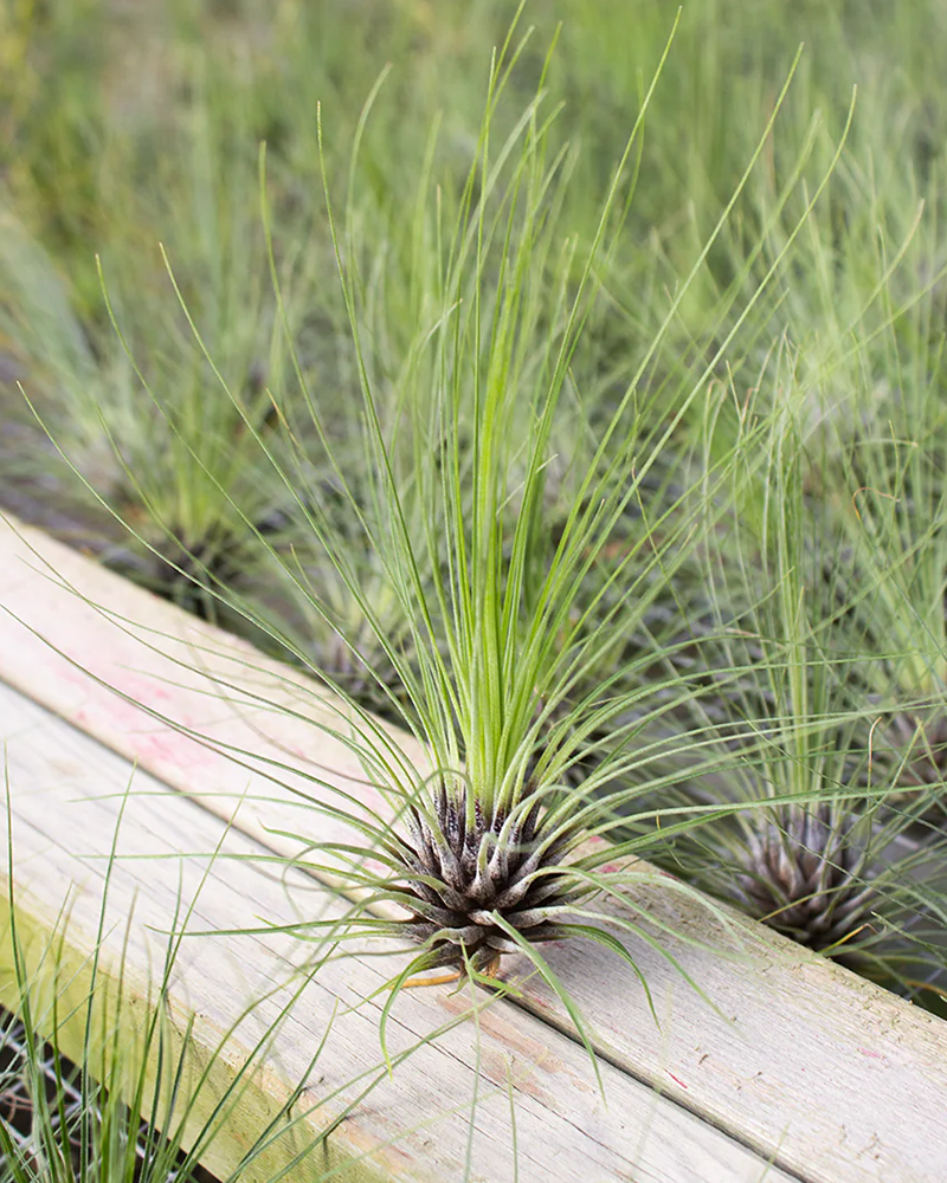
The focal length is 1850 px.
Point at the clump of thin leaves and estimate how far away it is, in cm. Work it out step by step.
Pixel: (501, 573)
Endpoints: (494, 970), (508, 40)
Size in the image = √((508 - 494)² + (970 - 40)²) = 930 px
Actual size ≈ 23.0 cm
Depth = focal length · actual size / size in the image = 1850 · 23.0 / 930 = 45.8 cm
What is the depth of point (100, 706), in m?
0.535
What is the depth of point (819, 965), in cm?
45.3
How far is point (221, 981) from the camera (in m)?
0.455
